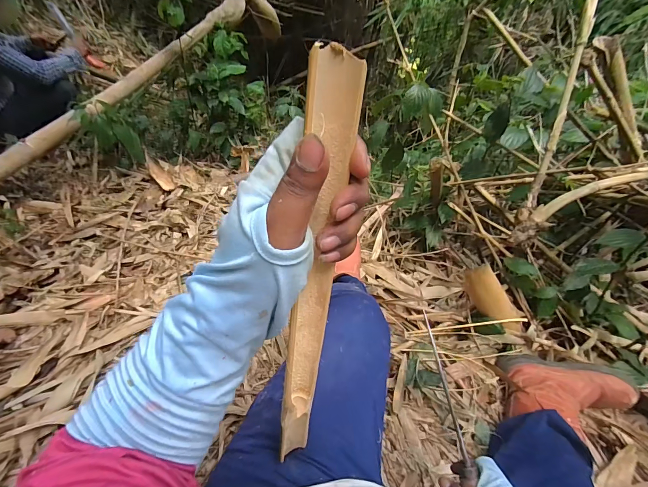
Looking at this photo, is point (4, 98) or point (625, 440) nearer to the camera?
point (625, 440)

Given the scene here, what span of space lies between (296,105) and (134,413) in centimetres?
223.7

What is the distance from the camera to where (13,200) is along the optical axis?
1243 millimetres

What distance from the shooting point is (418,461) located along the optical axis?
28.01 inches

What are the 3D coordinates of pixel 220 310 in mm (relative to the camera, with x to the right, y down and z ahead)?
(-67, 43, 215)

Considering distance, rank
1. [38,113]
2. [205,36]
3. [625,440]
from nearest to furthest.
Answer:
[625,440] < [38,113] < [205,36]

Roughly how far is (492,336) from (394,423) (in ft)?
1.133

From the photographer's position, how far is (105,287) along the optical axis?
99.3 cm

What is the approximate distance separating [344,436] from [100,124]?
1422 millimetres

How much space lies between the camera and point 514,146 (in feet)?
3.770

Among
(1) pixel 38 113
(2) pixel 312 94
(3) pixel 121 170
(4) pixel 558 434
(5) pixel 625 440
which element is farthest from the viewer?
(1) pixel 38 113

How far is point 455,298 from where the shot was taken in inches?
42.32

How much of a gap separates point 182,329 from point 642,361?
1.195m

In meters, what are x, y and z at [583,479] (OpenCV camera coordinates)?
(0.462, 0.420, 0.606)

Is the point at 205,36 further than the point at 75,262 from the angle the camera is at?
Yes

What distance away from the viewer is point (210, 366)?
0.784ft

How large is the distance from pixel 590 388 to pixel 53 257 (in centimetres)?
154.1

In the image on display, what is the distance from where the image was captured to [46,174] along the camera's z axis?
61.75 inches

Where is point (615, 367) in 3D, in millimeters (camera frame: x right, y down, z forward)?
(732, 310, 856)

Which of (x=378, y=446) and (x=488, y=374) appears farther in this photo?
(x=488, y=374)

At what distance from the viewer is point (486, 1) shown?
7.339 feet

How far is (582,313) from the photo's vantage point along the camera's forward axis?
0.886 metres

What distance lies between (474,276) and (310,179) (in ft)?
2.438
